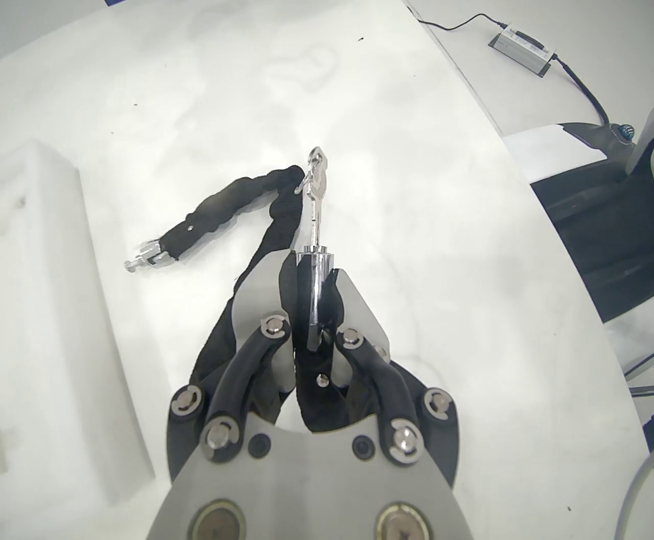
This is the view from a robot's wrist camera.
point (547, 284) depth value: 189 millimetres.
sensor-to-point (480, 472) distance: 158 millimetres.
depth to point (204, 151): 234 millimetres.
point (201, 284) depth (from camera): 201 millimetres.
point (453, 370) camera distance: 176 millimetres.
